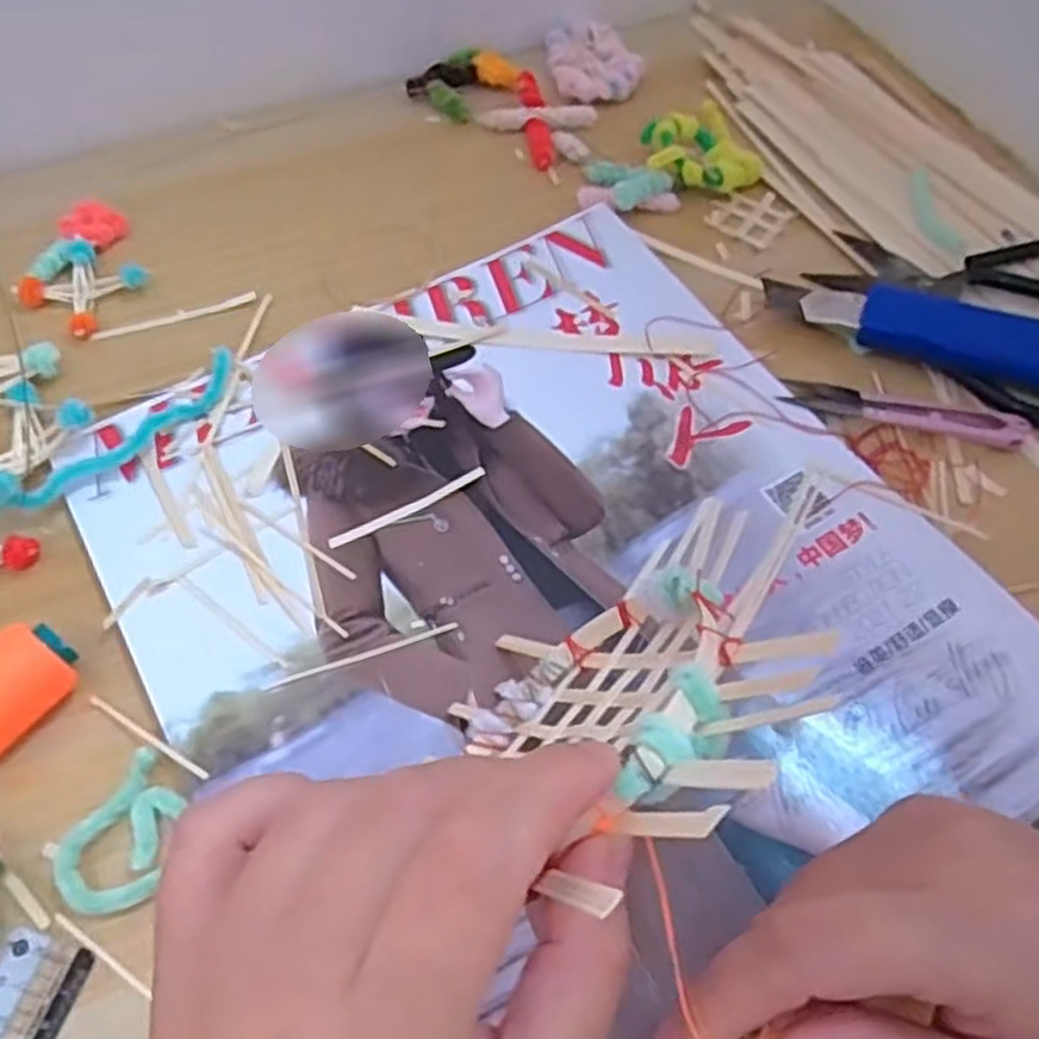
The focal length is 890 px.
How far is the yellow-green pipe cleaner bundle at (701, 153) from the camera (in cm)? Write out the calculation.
Edge pixels: (665, 114), (729, 194)
Physical span ≈ 5.4 cm
Span in the image = √((729 - 665)² + (194 - 114)²) = 102 px
Distance = focal length · physical span / span in the image = 890 · 5.4 / 102 = 47.1 cm
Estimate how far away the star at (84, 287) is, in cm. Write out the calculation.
Edge pixels: (56, 241), (138, 290)
Physical span ≈ 4.6 cm
Span in the image = √((138 - 56)² + (290 - 241)²) = 96 px
Distance = focal length · physical span / span in the image = 890 · 4.6 / 96 = 42.6 cm
